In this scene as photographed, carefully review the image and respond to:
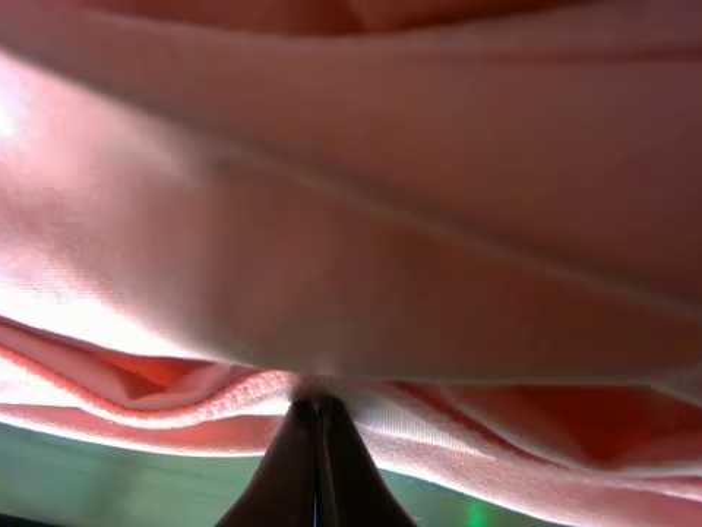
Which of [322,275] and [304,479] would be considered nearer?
[304,479]

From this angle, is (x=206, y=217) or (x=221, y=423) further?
(x=221, y=423)

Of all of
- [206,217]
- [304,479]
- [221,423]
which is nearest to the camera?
[304,479]

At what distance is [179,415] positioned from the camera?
100 millimetres

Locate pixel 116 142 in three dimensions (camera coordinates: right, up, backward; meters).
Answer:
(-0.040, 0.021, -0.078)

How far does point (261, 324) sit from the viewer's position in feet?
0.304

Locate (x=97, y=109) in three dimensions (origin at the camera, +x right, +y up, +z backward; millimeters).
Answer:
(-42, 26, -76)

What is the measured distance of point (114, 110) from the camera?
0.076 m

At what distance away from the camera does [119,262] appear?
0.290ft

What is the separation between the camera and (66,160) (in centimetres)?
8.0

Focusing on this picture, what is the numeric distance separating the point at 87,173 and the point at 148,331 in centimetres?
3.3

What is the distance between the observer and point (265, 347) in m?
0.095

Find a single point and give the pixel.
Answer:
[319,362]

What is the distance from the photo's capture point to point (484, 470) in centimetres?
11.0

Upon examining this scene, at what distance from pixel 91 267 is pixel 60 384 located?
0.027 m

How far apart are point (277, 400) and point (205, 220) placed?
4.1cm

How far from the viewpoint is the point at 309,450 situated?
0.071m
